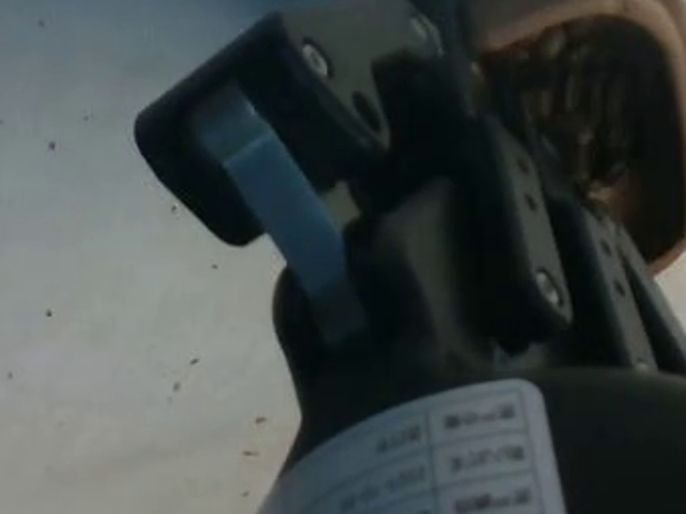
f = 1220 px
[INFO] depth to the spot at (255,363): 13.9 inches.
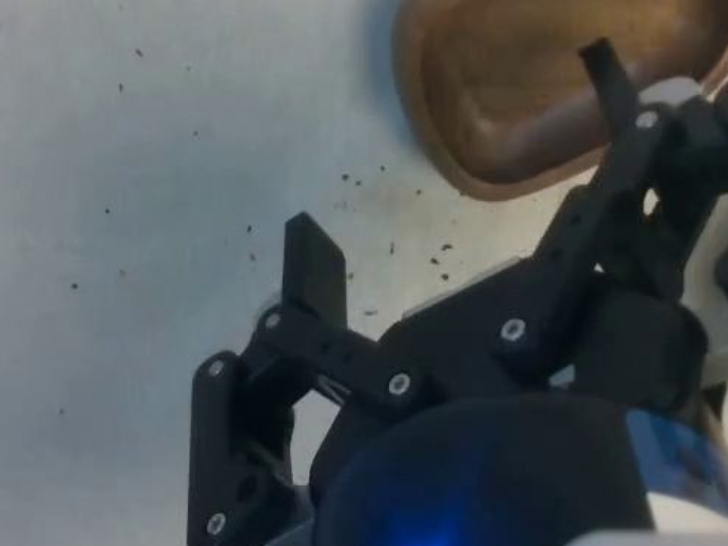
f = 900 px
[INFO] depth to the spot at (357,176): 11.7 inches.
